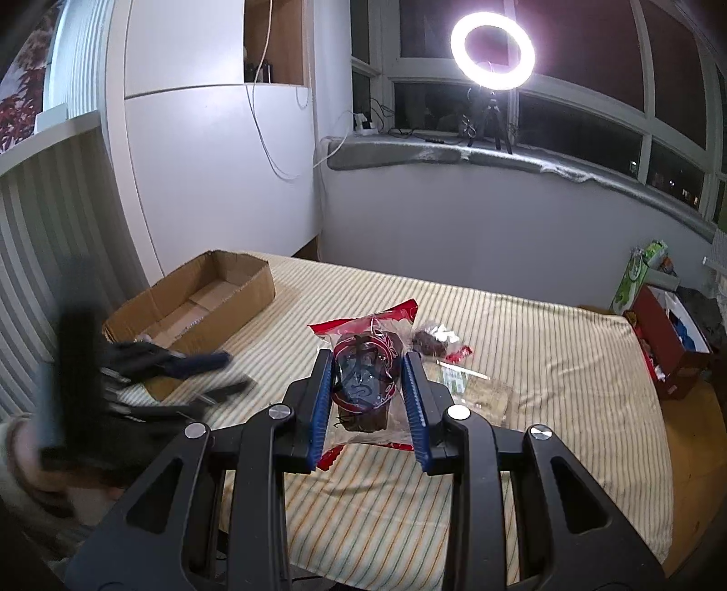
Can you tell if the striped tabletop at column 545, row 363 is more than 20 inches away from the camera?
No

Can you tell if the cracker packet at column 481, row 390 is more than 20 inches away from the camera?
No

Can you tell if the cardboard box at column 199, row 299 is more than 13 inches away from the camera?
Yes

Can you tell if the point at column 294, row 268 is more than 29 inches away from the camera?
No

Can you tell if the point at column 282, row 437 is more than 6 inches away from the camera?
No

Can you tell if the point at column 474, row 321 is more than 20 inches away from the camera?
No

